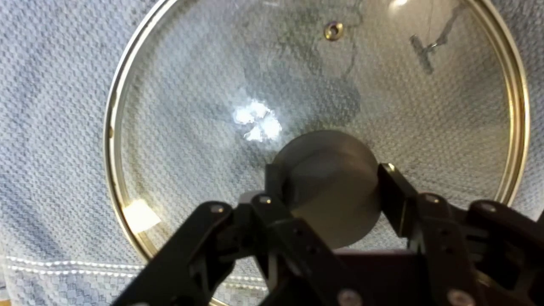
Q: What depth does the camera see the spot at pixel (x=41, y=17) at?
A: 19.7 cm
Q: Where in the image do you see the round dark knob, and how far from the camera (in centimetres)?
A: (x=331, y=212), 15.4 cm
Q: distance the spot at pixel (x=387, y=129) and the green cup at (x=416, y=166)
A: No green cup in this image
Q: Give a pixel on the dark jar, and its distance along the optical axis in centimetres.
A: No dark jar in view
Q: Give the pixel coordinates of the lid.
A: (x=182, y=127)
